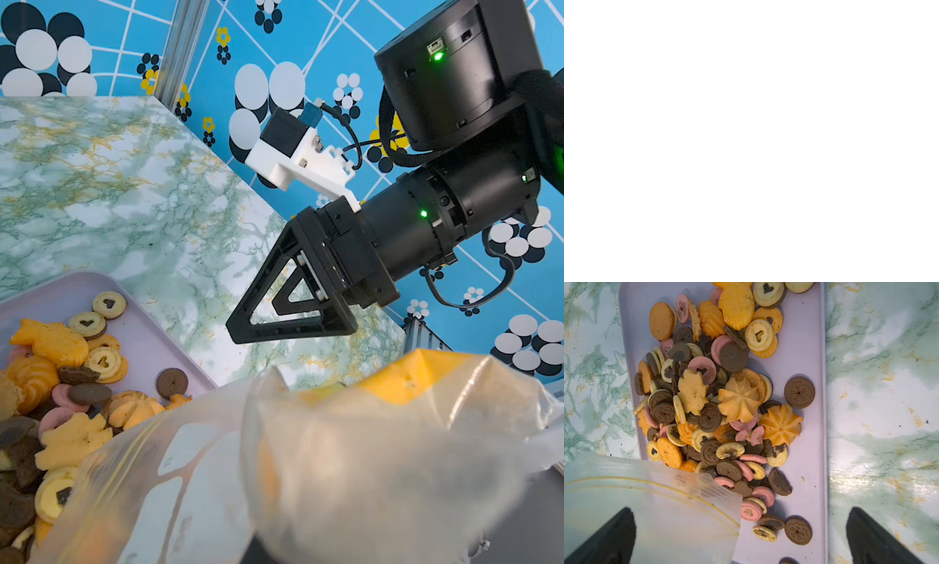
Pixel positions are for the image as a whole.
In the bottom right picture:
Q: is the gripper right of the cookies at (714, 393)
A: yes
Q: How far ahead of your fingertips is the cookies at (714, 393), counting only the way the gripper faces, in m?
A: 0.153m.
